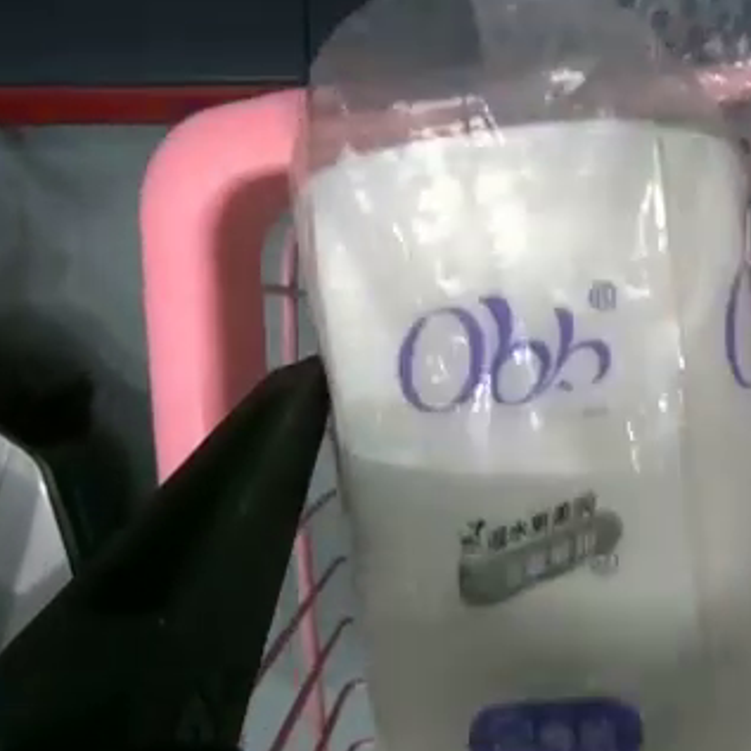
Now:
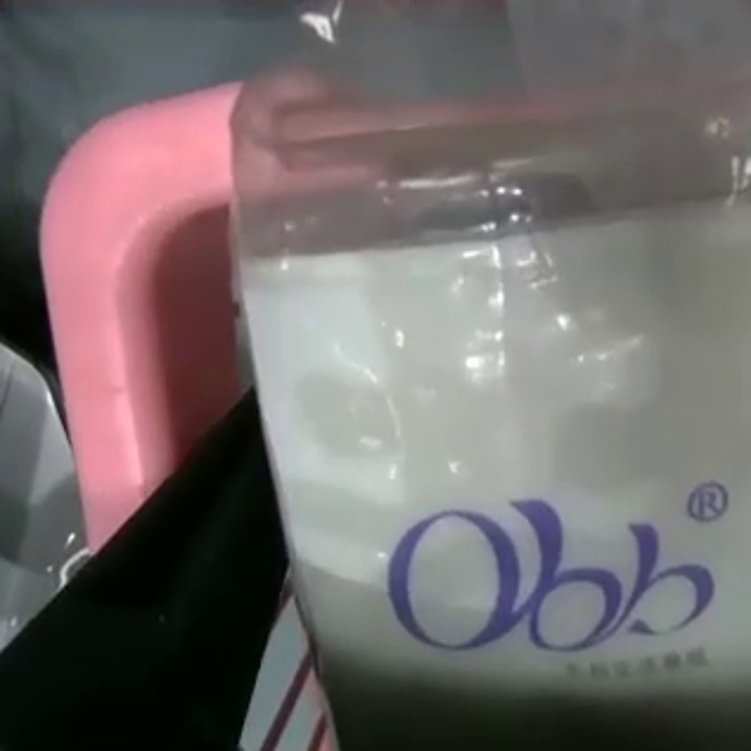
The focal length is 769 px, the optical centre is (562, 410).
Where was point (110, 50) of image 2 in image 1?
[115, 173]
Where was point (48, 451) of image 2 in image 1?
[38, 539]
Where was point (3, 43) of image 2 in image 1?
[18, 169]
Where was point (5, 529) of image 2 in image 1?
out of view
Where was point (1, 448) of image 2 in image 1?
out of view
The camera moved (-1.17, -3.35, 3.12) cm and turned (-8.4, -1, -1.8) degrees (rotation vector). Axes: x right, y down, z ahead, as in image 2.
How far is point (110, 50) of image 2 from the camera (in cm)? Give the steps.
Match in image 1: (115, 173)
Lens distortion: too large to triangulate
Depth by eye ~ 74.1 cm
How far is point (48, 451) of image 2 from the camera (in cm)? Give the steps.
Match in image 1: (38, 539)
Lens distortion: too large to triangulate
Depth by eye ~ 59.9 cm
